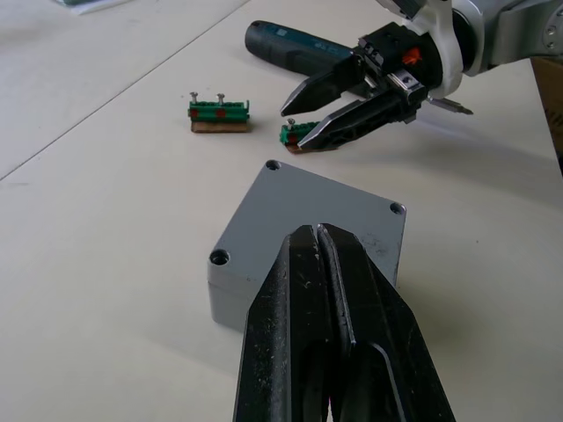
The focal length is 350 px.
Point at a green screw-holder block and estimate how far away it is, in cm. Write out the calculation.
Location: (202, 110)
Opposite edges: (188, 112), (248, 111)
Span in pixels = √((248 − 188)² + (112 − 111)²) = 60 px
Actual span ≈ 4.7 cm
Distance from the camera = focal length × actual span / span in pixels = 350 × 4.7 / 60 = 27.4 cm
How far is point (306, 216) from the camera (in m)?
0.162
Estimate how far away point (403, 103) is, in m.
0.232
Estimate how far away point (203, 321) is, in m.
0.179
